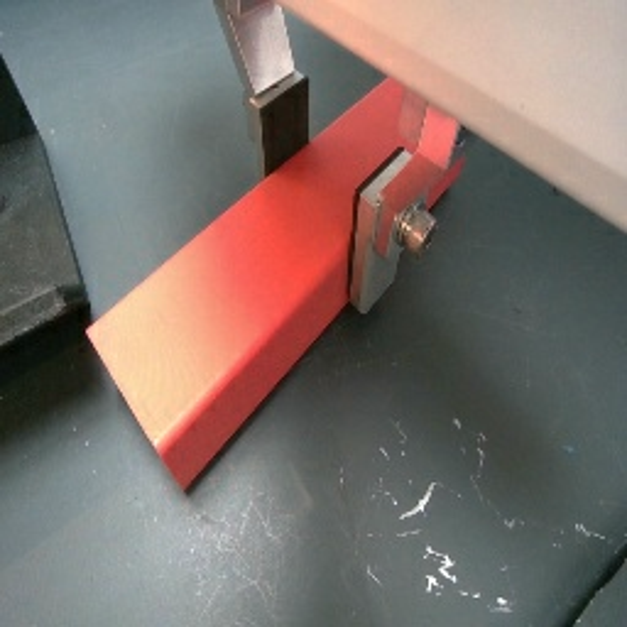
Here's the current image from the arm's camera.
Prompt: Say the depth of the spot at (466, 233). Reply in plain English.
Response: It's roughly 0.166 m from the lens.

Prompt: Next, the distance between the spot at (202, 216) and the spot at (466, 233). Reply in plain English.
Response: Straight line: 0.114 m.

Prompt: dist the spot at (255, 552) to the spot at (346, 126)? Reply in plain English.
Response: ~0.124 m

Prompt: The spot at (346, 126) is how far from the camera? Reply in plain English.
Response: 0.158 m from the camera.

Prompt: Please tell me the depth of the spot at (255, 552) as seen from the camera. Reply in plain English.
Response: It's 0.112 m away.

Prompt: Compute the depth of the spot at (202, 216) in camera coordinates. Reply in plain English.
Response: I'd estimate 0.162 m.

